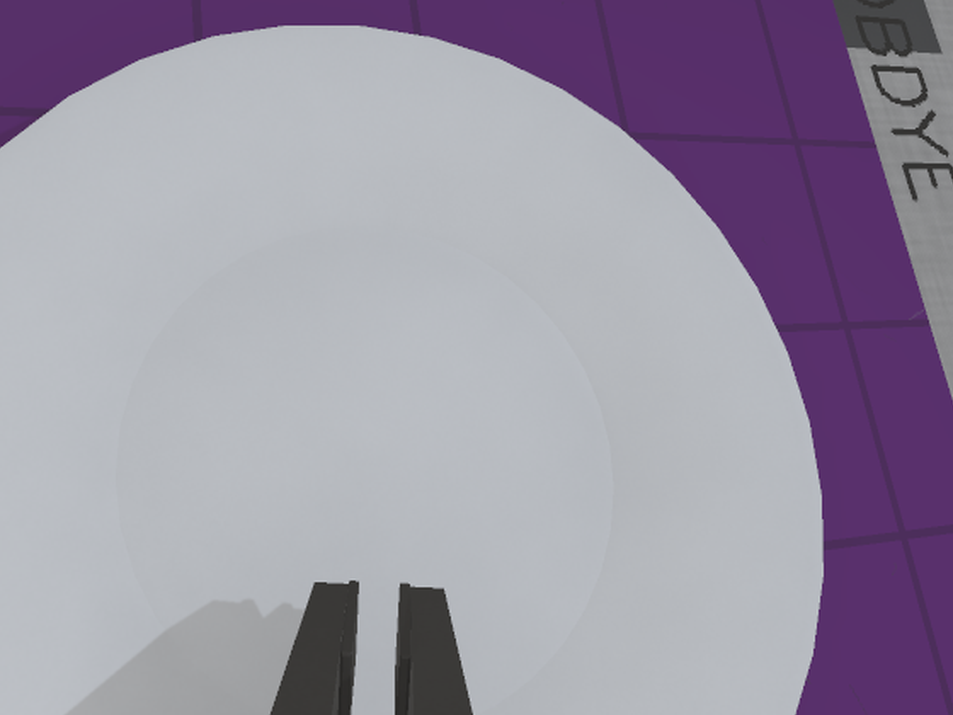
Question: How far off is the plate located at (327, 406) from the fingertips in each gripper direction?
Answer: left 1.1 cm; up 2.7 cm; forward 3.4 cm

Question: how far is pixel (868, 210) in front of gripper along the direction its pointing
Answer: about 10.5 cm

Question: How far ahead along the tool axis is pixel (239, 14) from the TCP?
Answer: about 8.1 cm

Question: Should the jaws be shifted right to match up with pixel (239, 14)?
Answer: no

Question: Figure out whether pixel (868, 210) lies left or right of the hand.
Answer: right

